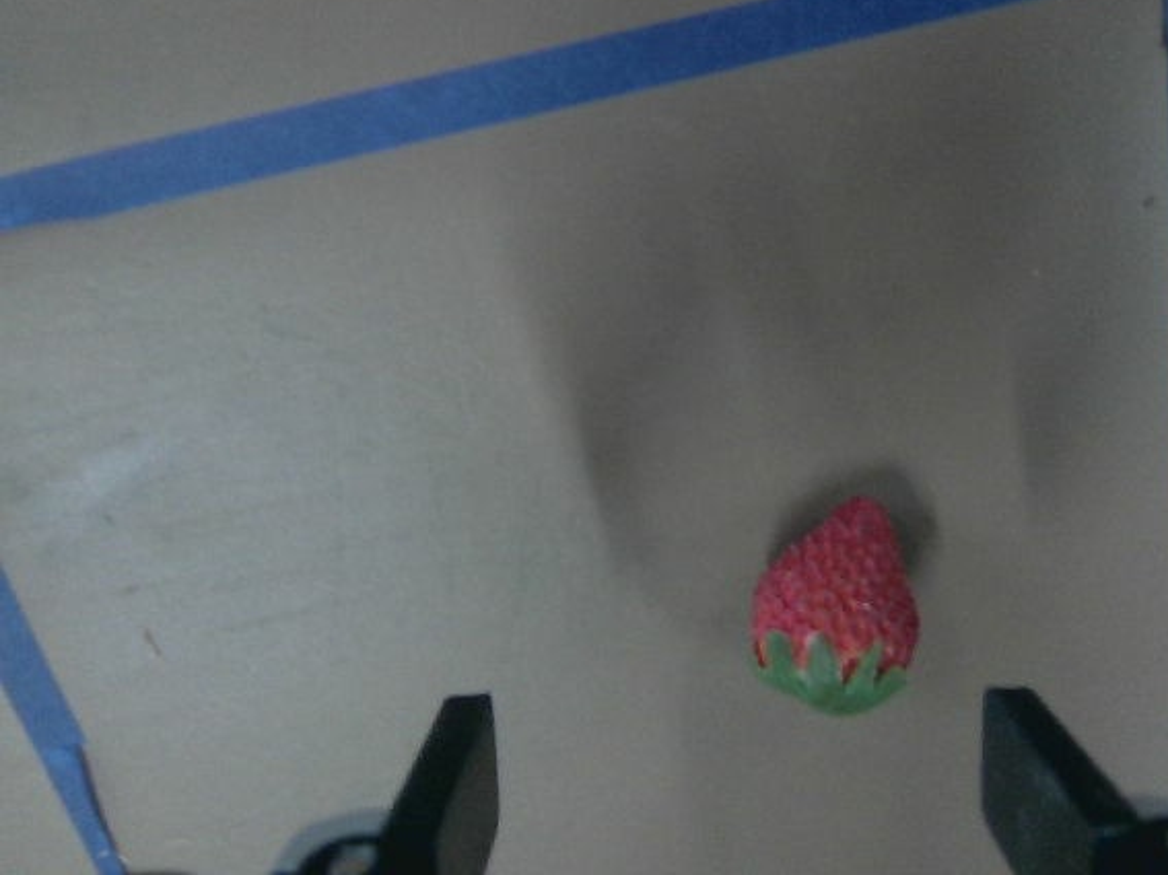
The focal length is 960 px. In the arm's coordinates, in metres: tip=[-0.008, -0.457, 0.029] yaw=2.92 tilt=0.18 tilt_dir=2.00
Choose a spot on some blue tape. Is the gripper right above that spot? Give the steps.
Blue tape: pixel (52, 729)
Where the gripper would land: (701, 616)
Offset right in the picture ≈ -0.130 m
Offset up in the picture ≈ -0.014 m
Picture right, in the arm's axes = (cos(yaw), sin(yaw)) = (cos(2.92), sin(2.92)) = (-0.976, 0.220)
Picture up, in the arm's axes = (-sin(yaw), cos(yaw)) = (-0.220, -0.976)
Move = offset right × picture right + offset up × picture up = -0.130 × (-0.976, 0.220) + (-0.014) × (-0.220, -0.976) = (0.130, -0.015) m
Target = tip + move = (-0.008, -0.457) + (0.130, -0.015) = (0.122, -0.472) m
Distance to move = √(0.130² + (-0.015)²) = 0.131 m
Lined up (within 0.02 m)? 0.131 ≥ 0.02, so no
